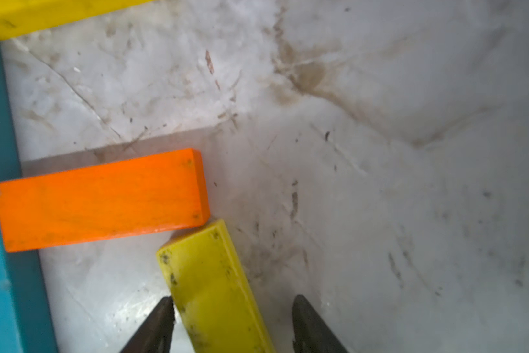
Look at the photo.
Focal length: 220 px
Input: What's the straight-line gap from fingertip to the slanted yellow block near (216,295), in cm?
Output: approx. 1.6 cm
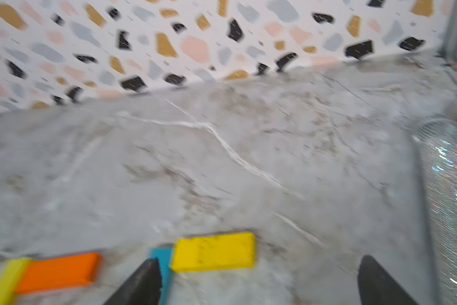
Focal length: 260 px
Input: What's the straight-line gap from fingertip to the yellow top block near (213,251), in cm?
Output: approx. 20.7 cm
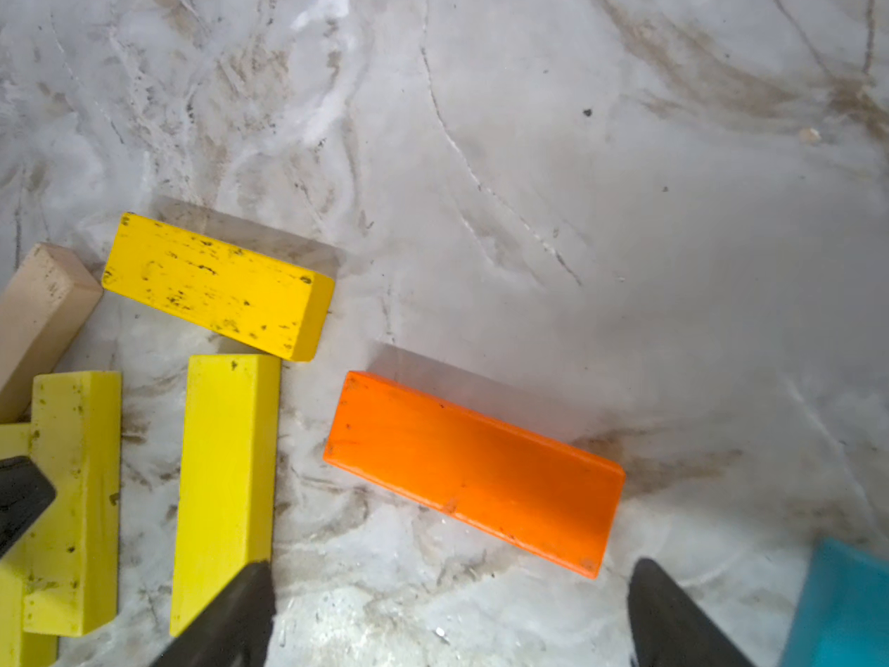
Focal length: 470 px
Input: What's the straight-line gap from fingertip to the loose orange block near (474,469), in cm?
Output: approx. 4.7 cm
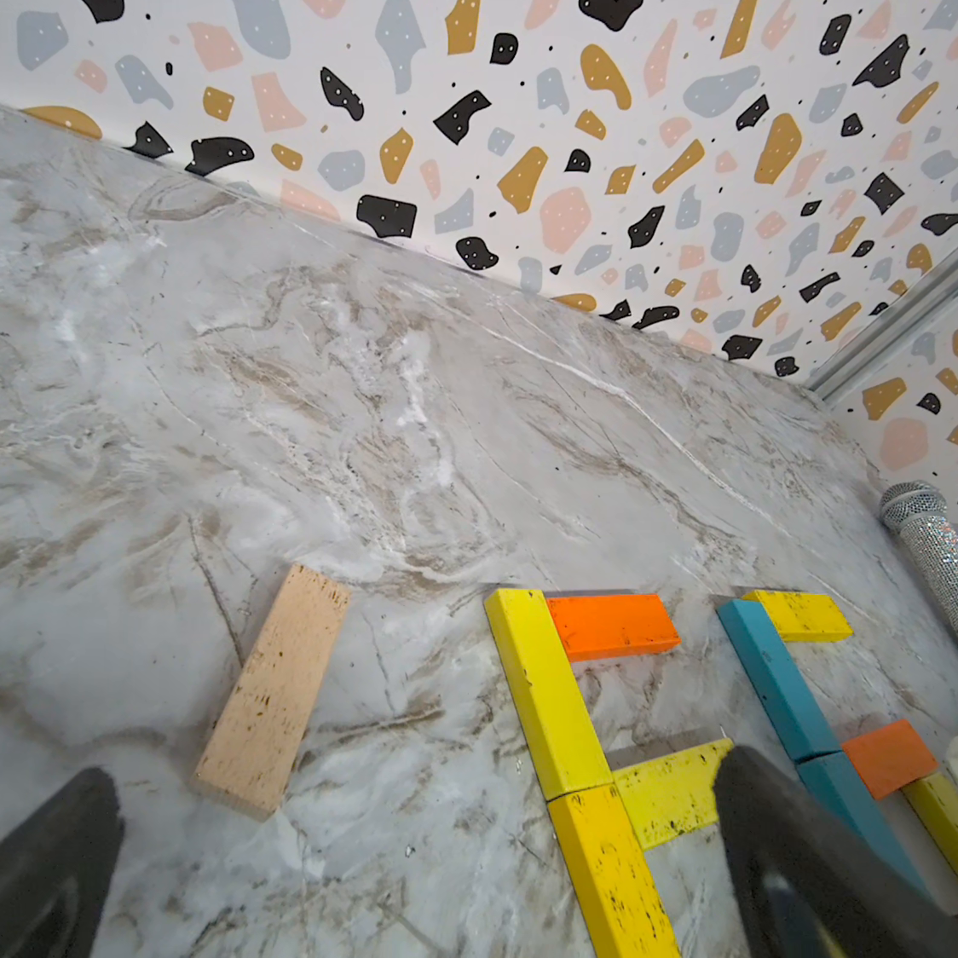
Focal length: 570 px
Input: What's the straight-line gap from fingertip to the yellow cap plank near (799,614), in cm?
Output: approx. 40.9 cm
